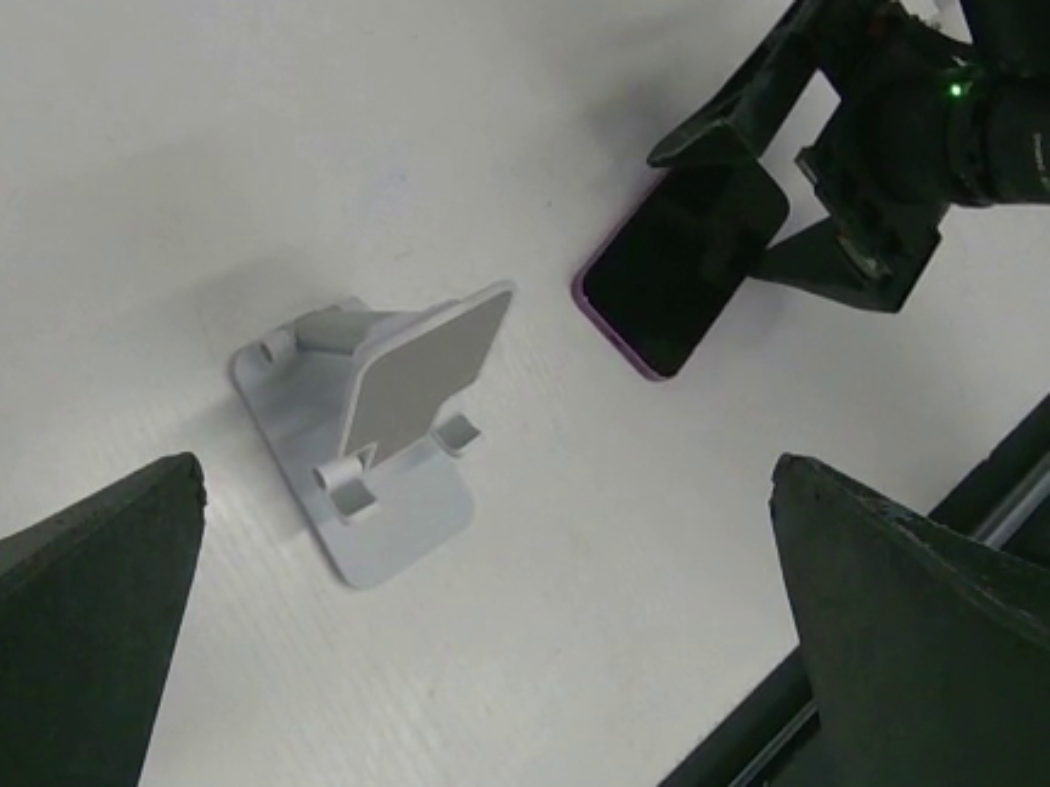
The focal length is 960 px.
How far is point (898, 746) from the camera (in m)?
0.103
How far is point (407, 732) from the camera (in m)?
0.384
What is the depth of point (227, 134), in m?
0.395
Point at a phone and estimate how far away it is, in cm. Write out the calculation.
Position in the image: (662, 280)
Edges: (633, 213), (730, 294)
Apparent span = √((730 - 633)² + (294 - 213)²) = 126 px
Actual span ≈ 6.9 cm
Distance = focal length · actual span / apparent span = 960 · 6.9 / 126 = 52.6 cm
